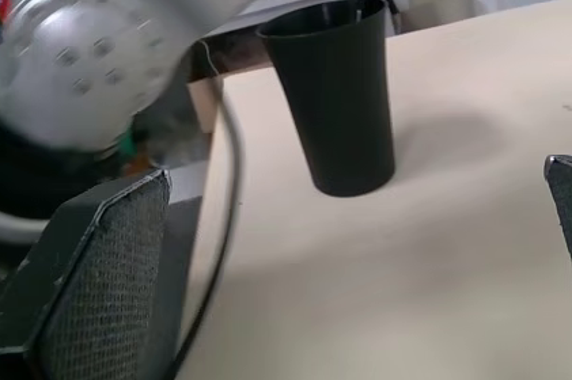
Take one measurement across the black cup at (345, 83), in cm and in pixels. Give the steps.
Real size ≈ 13.0 cm
Opposite edges: (317, 6), (383, 184)
Apparent size = √((383 − 317)² + (184 − 6)²) = 190 px
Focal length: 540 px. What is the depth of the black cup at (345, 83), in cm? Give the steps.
Depth = focal length × real size / apparent size = 540 × 13.0 / 190 = 36.9 cm
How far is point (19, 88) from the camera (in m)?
0.176
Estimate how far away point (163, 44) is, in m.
0.179
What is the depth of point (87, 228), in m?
0.070
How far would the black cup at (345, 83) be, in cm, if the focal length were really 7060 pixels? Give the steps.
Depth = focal length × real size / apparent size = 7060 × 13.0 / 190 = 483.1 cm
